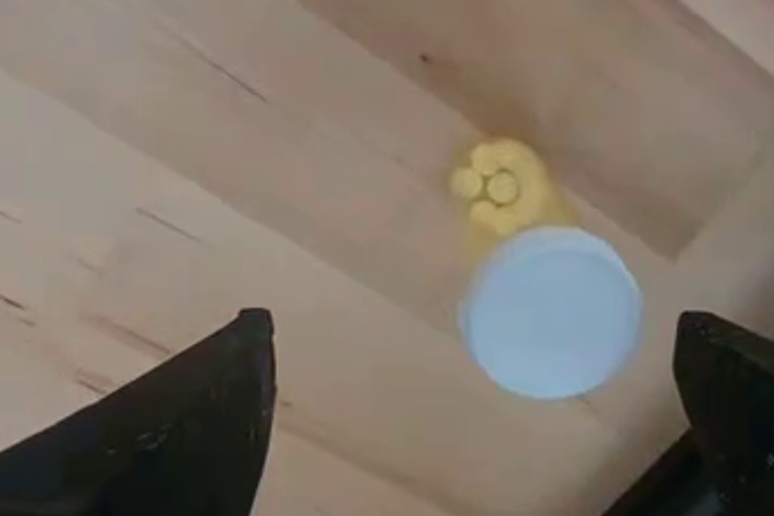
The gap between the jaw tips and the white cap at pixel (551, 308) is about 0.011 metres.
